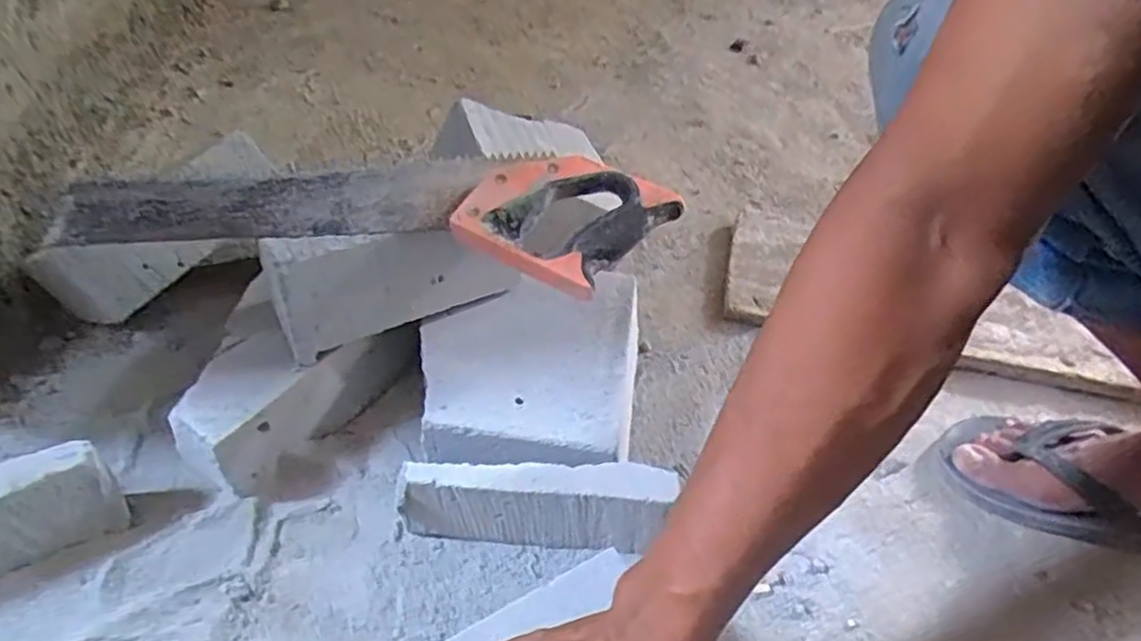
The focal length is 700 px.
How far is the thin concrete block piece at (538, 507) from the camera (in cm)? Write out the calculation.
Endpoints: (399, 493), (669, 511)
Actual span: about 20.1 cm
Apparent span = sqrt((669 - 399)^2 + (511 - 493)^2) = 271 px
Distance = focal length * actual span / apparent span = 700 * 20.1 / 271 = 51.9 cm
